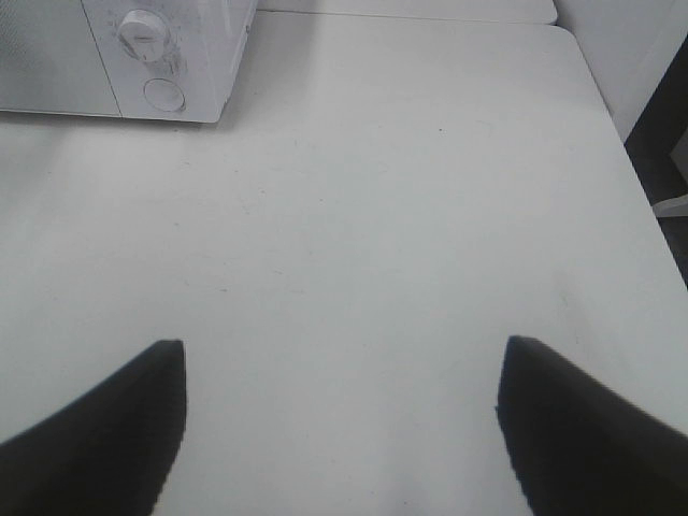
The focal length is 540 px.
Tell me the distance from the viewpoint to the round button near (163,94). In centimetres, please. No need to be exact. Maybe 49 centimetres.
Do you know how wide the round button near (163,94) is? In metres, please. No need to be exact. About 0.04 metres across.
